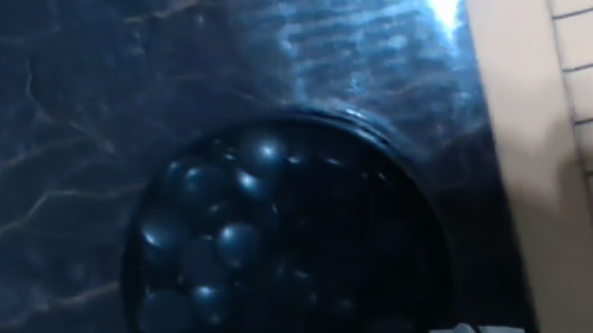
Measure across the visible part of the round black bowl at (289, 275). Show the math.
Physical span ≈ 12.3 cm
Edges: (129, 323), (430, 204)
Span in the image = √((430 − 129)² + (323 − 204)²) = 324 px
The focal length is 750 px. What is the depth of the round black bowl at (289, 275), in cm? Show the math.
Distance from the camera = focal length × physical span / span in the image = 750 × 12.3 / 324 = 28.5 cm
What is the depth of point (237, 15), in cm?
32.4
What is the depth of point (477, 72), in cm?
32.2
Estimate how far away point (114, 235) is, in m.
0.339
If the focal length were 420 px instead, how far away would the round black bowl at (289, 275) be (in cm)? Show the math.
Distance from the camera = focal length × physical span / span in the image = 420 × 12.3 / 324 = 15.9 cm
